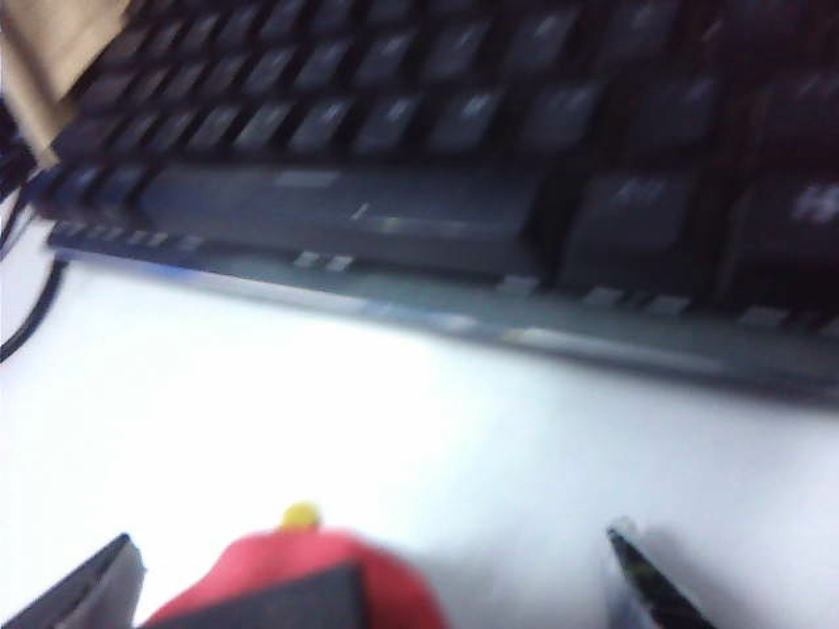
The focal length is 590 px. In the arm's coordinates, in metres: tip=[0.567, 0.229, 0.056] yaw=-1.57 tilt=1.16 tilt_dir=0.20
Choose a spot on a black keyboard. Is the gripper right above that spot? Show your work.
Black keyboard: pixel (433, 157)
Spot straight below the gripper: (430, 568)
Error right in the picture: about 0.016 m
Error up in the picture: about 0.069 m
Picture right, in the arm's axes = (cos(yaw), sin(yaw)) = (cos(-1.57), sin(-1.57)) = (0.001, -1.000)
Picture up, in the arm's axes = (-sin(yaw), cos(yaw)) = (1.000, 0.001)
Move = error right * picture right + error up * picture up = 0.016 * (0.001, -1.000) + 0.069 * (1.000, 0.001) = (0.069, -0.016) m
New position = tip + move = (0.567, 0.229) + (0.069, -0.016) = (0.636, 0.213) m
Length of the move = sqrt(0.069^2 + (-0.016)^2) = 0.071 m
Lined up (within 0.02 m)? 0.071 >= 0.02, so no
